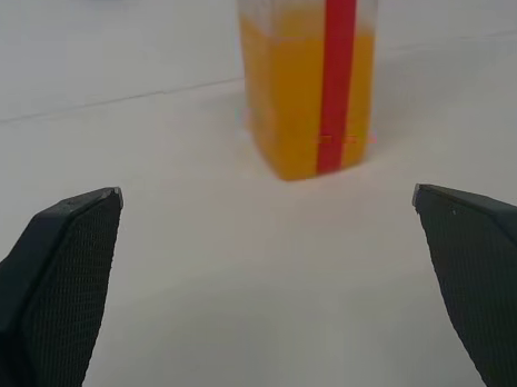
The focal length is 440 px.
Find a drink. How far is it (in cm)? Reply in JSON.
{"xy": [301, 95], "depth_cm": 17.4}
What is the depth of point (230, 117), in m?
0.243
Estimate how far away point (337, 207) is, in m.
0.180
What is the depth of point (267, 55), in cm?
16.8
